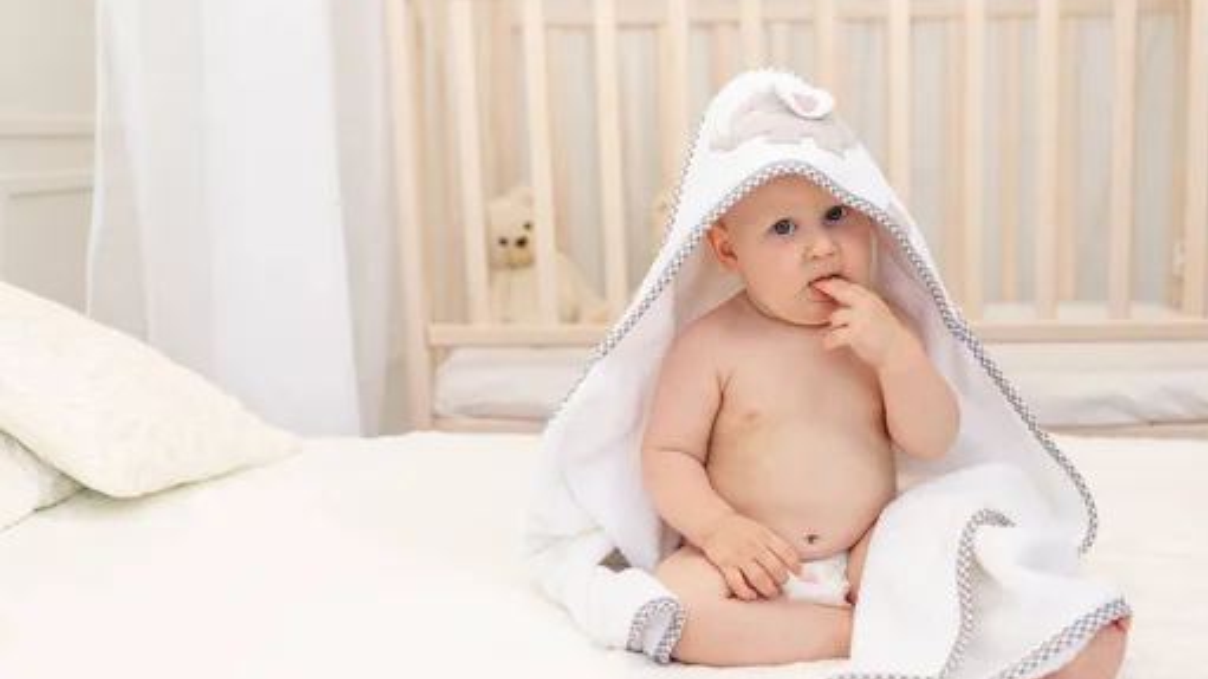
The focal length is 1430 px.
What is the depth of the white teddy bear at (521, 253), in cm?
260.9
